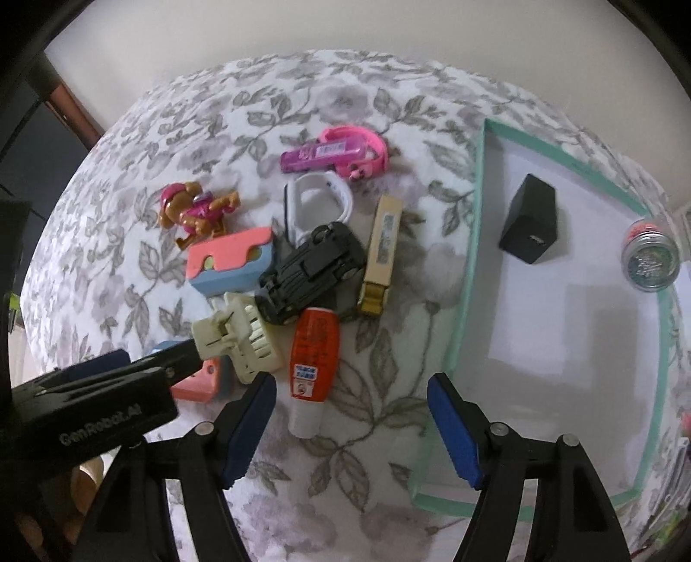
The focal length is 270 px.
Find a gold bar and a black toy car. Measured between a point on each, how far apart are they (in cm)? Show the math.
Gold bar: pixel (380, 255), depth ≈ 15.5 cm
Black toy car: pixel (311, 268), depth ≈ 15.0 cm
Difference in the image plane ≈ 4.1 cm
Depth difference = 15.5 - 15.0 = 0.5 cm
Total distance = sqrt(difference in the image plane^2 + depth difference^2) = sqrt(4.1^2 + 0.5^2) = 4.1 cm
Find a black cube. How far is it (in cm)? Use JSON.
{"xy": [529, 225], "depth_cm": 13.1}
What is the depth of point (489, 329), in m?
0.153
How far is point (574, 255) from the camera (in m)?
0.158
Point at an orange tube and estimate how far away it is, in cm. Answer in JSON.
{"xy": [313, 355], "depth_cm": 14.3}
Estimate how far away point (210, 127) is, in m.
0.247
